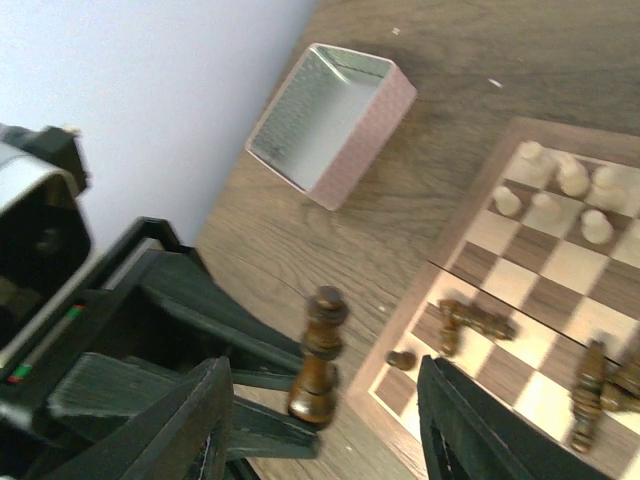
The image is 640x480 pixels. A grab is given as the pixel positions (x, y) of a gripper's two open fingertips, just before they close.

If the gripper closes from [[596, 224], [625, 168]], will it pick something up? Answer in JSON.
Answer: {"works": true}

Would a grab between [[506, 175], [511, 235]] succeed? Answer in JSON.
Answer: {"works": true}

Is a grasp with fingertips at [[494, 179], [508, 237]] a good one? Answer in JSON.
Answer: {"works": true}

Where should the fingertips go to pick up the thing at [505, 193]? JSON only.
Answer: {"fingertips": [[491, 209], [527, 199]]}

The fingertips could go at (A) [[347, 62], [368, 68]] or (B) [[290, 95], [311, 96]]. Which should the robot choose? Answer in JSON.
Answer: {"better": "B", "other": "too_narrow"}

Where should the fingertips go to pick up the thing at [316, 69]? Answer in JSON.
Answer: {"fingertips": [[347, 80], [367, 50]]}

